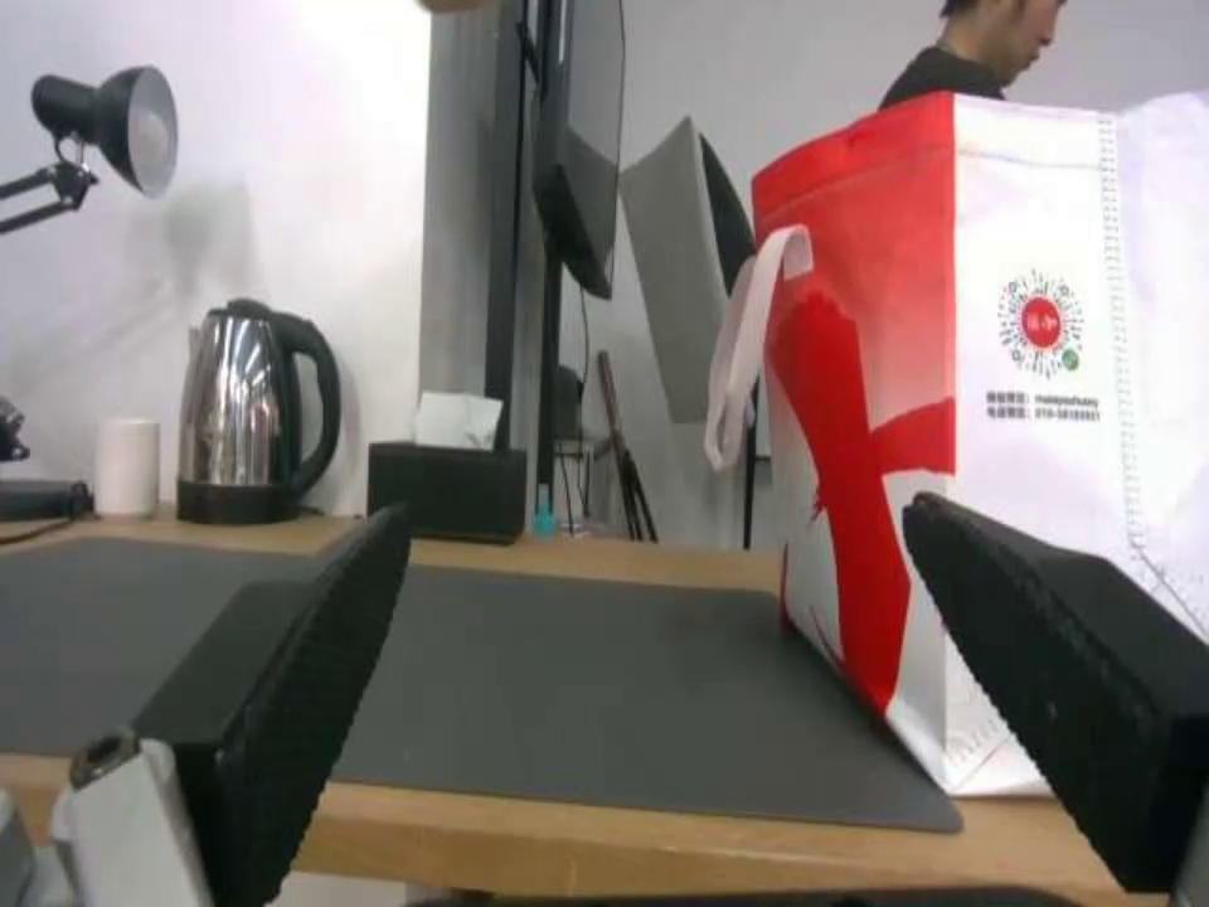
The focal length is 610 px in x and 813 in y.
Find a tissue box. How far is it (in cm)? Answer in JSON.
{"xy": [448, 486], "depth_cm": 84.9}
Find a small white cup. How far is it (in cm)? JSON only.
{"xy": [126, 465], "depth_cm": 79.6}
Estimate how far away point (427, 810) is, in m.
0.289
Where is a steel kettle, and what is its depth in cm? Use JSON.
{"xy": [247, 410], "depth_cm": 83.7}
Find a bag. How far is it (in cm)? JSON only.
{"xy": [1009, 378], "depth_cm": 32.9}
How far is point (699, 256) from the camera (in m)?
1.817
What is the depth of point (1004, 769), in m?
0.328
